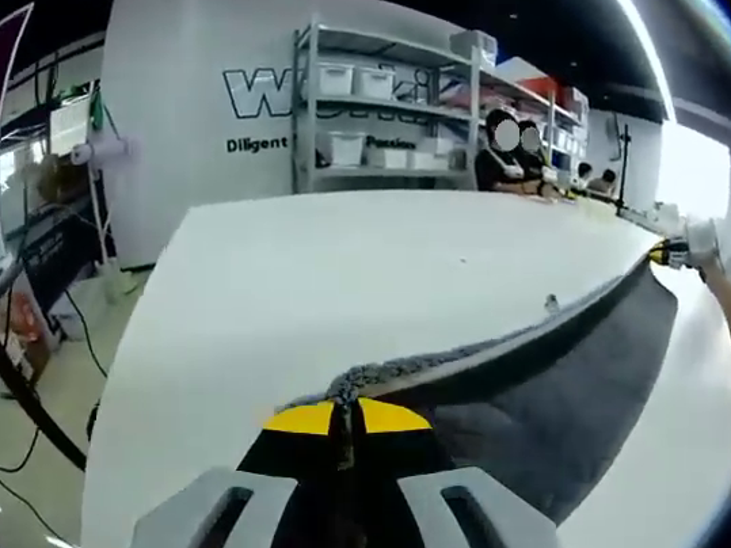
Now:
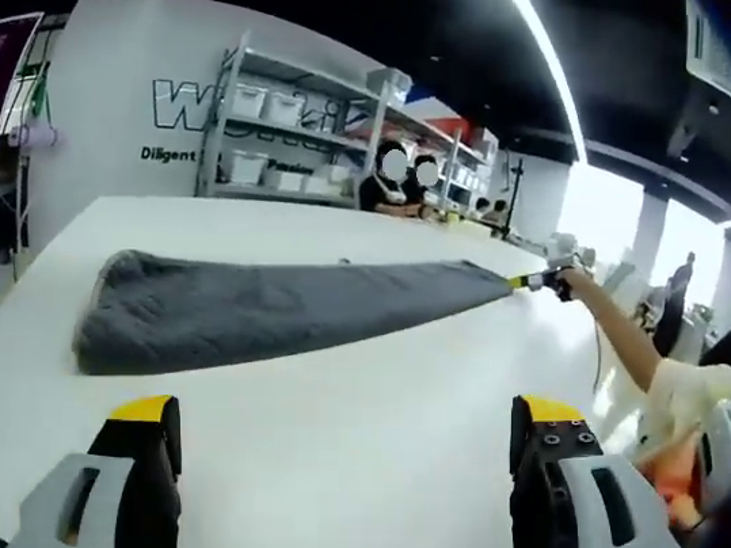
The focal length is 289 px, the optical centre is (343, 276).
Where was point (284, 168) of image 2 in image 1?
[384, 145]
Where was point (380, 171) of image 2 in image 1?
[493, 144]
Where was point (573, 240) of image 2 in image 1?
[676, 212]
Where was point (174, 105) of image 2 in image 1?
[252, 93]
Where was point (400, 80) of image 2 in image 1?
[486, 42]
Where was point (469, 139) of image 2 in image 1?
[562, 99]
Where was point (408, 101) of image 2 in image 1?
[498, 63]
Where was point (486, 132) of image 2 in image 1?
[574, 91]
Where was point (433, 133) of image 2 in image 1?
[527, 96]
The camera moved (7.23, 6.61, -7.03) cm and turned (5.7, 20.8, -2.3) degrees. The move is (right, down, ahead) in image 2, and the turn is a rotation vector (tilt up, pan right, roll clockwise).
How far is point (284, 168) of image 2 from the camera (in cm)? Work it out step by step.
Same point in image 1: (384, 145)
Lens distortion: too large to triangulate
Depth by eye ≈ 274.3 cm
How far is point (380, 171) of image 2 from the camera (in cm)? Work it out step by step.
Same point in image 1: (493, 144)
Lens distortion: too large to triangulate
Depth by eye ≈ 184.7 cm
